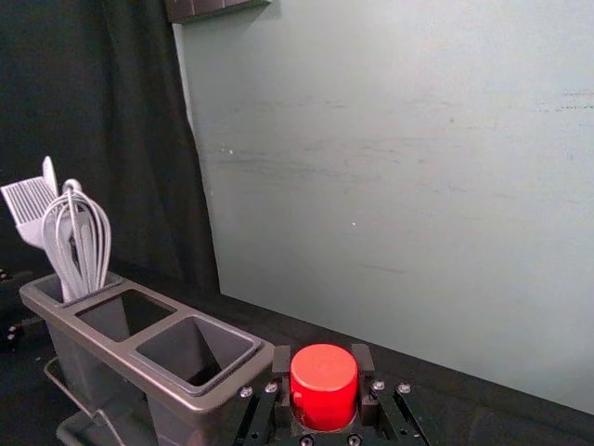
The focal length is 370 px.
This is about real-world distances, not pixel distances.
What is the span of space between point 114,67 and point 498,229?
32.92 inches

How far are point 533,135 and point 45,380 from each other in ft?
2.397

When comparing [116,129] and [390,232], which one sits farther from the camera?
[116,129]

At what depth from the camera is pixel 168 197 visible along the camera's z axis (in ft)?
3.056

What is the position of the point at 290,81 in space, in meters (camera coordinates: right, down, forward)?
(-0.013, -0.287, 0.734)

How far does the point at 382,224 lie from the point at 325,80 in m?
0.299

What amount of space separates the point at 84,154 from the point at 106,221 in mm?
631

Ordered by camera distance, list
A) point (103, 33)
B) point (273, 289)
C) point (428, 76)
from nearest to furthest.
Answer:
point (428, 76) → point (103, 33) → point (273, 289)

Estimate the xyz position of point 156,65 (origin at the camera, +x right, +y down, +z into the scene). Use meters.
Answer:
(-0.319, -0.361, 0.827)

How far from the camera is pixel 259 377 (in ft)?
0.635

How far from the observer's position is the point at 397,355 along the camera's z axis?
1.432 ft

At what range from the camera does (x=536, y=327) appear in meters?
0.627

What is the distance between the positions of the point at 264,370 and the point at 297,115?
2.068ft

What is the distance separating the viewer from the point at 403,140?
0.651 meters

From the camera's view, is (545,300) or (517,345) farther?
(517,345)

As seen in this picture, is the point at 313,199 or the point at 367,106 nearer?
the point at 367,106

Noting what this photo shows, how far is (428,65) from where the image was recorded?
23.24 inches

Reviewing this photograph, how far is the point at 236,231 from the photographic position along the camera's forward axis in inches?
37.59

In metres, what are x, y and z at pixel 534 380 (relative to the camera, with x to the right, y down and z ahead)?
(0.431, 0.284, 0.657)

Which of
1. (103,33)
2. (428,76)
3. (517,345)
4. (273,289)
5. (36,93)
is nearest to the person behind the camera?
(428,76)

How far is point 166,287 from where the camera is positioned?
634 mm

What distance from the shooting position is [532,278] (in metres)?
0.606

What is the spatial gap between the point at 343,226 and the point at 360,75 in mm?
296
